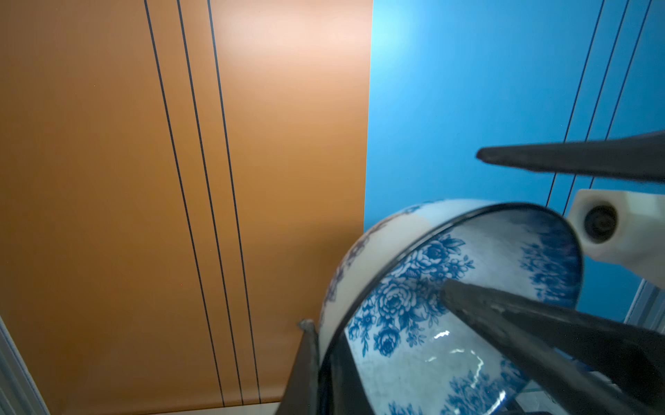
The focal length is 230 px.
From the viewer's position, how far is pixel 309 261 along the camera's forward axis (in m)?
0.400

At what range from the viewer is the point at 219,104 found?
0.319m

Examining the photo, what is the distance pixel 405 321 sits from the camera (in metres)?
0.135

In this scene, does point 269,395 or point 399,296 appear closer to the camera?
point 399,296

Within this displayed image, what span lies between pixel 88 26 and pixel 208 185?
8.63 inches

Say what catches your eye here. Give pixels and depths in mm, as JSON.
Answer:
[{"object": "blue-floral white bowl", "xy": [407, 294], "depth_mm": 134}]

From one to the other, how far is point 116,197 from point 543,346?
46.3 centimetres

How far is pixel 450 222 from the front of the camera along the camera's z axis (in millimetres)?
72

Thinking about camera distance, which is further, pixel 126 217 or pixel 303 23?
pixel 126 217

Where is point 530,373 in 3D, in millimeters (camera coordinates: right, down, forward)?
(61, 47, 69)

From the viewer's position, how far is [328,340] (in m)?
0.074

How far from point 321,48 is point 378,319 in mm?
314

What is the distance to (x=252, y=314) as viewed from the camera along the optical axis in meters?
0.421

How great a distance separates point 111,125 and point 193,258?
0.208m

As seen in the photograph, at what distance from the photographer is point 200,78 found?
1.011ft

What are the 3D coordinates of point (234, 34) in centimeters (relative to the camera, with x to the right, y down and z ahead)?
(-11.5, -20.3, 29.8)

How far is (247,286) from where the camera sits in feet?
1.325

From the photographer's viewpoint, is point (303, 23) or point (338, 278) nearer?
point (338, 278)
